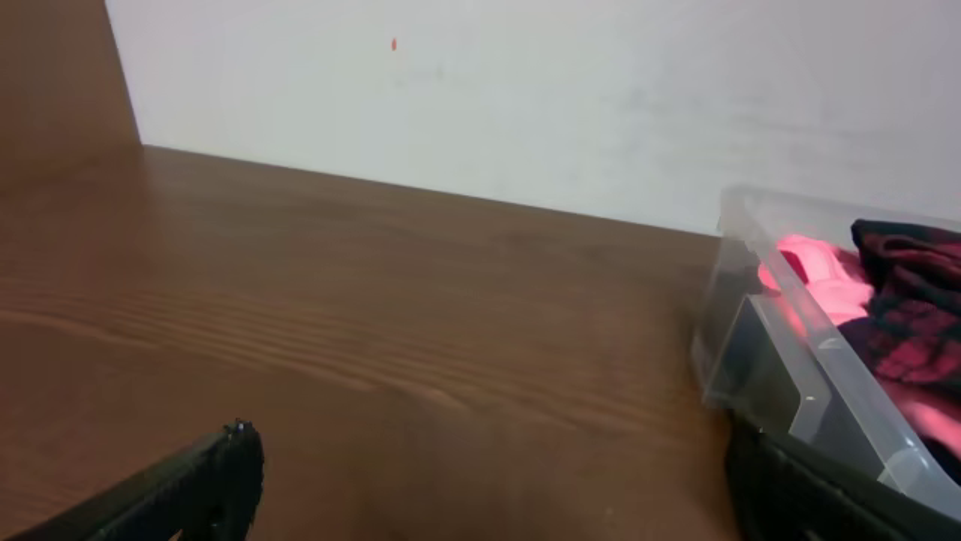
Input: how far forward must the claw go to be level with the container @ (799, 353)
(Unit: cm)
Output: 10cm
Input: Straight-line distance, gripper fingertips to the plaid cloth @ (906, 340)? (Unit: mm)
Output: 249mm
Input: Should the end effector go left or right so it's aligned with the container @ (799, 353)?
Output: Right
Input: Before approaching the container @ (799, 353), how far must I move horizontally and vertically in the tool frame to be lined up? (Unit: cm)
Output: 14cm right, then 5cm down
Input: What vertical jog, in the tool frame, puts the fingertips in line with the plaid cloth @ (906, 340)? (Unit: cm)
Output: 6cm down
